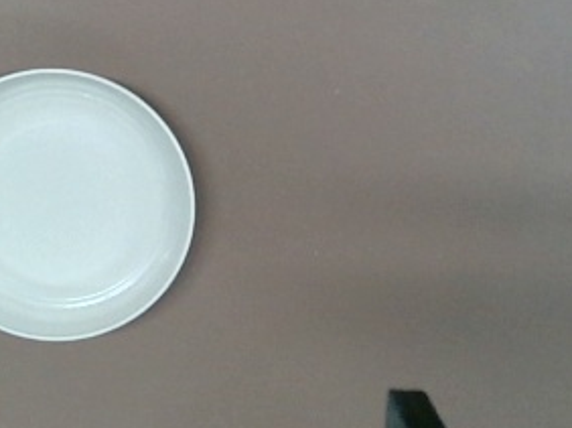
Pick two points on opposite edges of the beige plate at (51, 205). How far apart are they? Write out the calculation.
Physical span ≈ 19.9 cm
Edges: (54, 69), (54, 339)
Span in the image = 339 - 69 = 270 px
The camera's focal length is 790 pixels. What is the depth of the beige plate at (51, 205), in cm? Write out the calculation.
Depth = focal length * physical span / span in the image = 790 * 19.9 / 270 = 58.2 cm
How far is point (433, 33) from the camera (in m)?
0.565
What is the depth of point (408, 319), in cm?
59.5
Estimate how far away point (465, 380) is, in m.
0.602
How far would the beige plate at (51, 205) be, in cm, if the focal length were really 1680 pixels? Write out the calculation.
Depth = focal length * physical span / span in the image = 1680 * 19.9 / 270 = 123.8 cm
